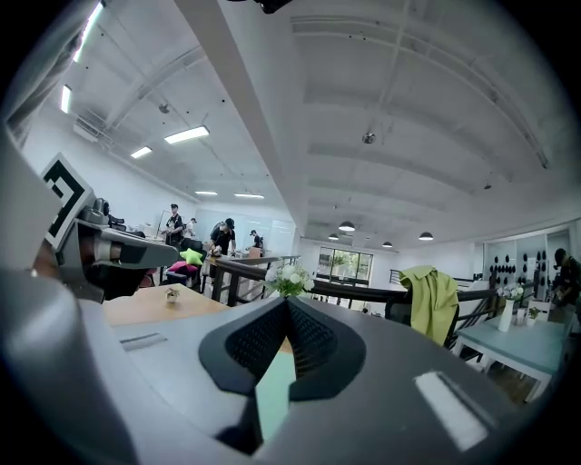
- Farther one, the point at 354,298 or the point at 329,121?
A. the point at 329,121 B. the point at 354,298
- A. the point at 329,121
- From where the camera sits, does the point at 299,125 lie nearer than the point at 172,284?
A. No B. Yes
- A. No
- Depth of the point at 260,166 from the viewer?
A. 763 cm B. 401 cm
- B. 401 cm
- Estimate the distance that separates the point at 354,298 and the point at 340,275.
A. 286 cm B. 597 cm
- B. 597 cm
- In terms of distance to the camera, which is greater: the point at 277,242 or the point at 340,275?
A. the point at 277,242 B. the point at 340,275
- B. the point at 340,275
